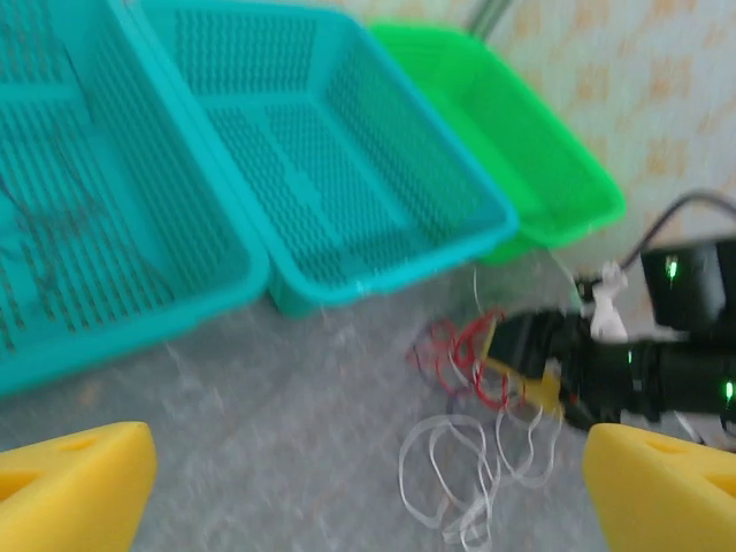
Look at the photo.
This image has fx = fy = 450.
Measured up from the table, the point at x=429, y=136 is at 9.3 cm.
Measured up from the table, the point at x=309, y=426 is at 0.0 cm.
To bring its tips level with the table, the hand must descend 25.9 cm.
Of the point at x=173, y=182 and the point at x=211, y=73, the point at x=211, y=73 is lower.
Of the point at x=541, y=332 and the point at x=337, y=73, the point at x=541, y=332 is higher.
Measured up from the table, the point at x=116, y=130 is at 2.8 cm.
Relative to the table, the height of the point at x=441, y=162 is 8.5 cm.
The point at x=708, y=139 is 20.1 cm above the table.
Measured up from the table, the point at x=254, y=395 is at 0.0 cm.
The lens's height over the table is 34.6 cm.
